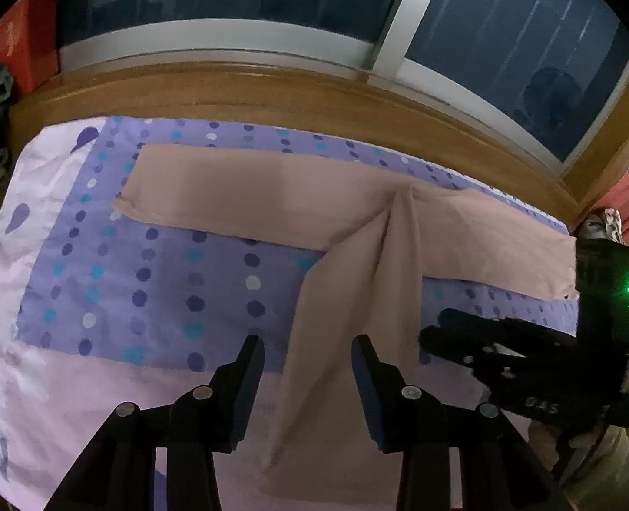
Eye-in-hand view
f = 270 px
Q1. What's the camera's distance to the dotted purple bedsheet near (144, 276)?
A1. The camera is 16.4 cm from the dotted purple bedsheet near (144, 276).

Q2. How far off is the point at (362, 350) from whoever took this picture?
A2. Roughly 10.5 cm.

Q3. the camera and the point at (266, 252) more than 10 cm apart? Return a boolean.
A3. true

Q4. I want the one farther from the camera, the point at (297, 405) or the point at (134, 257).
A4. The farther one is the point at (134, 257).

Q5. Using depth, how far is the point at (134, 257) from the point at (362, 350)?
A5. The distance is about 17.2 cm.

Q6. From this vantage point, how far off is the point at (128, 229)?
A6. The camera is 17.9 cm from the point at (128, 229).

